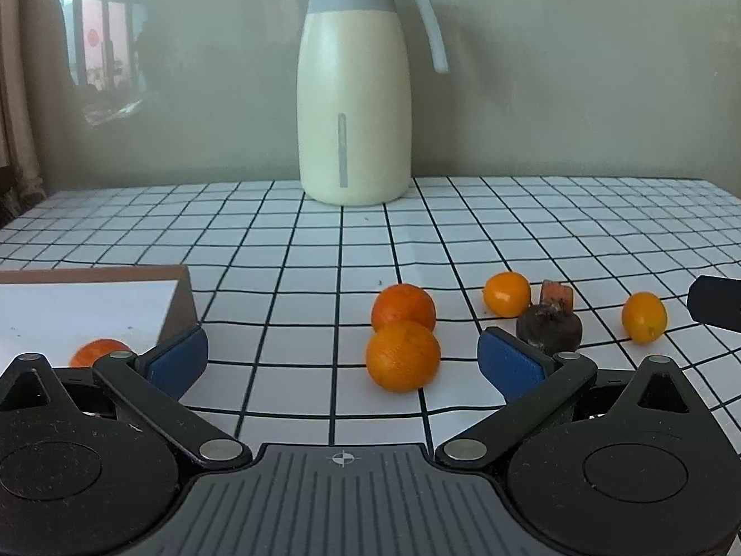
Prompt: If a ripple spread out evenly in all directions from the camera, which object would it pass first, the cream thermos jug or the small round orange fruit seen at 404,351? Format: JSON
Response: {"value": "the small round orange fruit"}

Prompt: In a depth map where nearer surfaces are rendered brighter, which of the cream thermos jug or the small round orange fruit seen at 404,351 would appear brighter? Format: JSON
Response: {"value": "the small round orange fruit"}

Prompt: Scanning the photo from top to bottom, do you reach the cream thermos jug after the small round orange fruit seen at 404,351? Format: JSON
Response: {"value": "no"}

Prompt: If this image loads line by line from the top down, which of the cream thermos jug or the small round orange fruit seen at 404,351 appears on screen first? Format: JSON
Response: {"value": "the cream thermos jug"}

